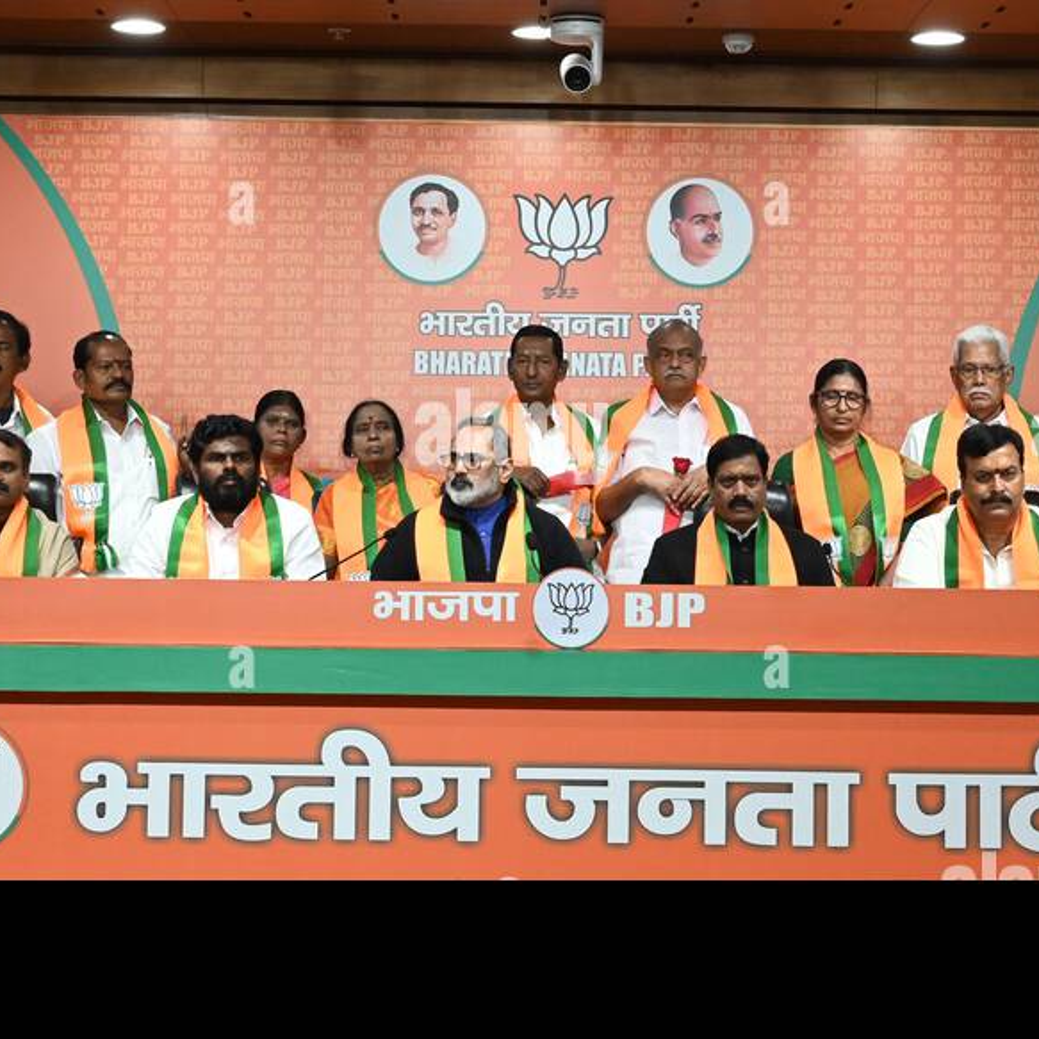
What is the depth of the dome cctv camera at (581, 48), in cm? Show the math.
Endpoints: (575, 13), (576, 95)
Actual span ≈ 25.9 cm
Span in pixels = √((576 − 575)² + (95 − 13)²) = 82 px
Focal length ≈ 1810 px
Distance from the camera = focal length × actual span / span in pixels = 1810 × 25.9 / 82 = 571.7 cm
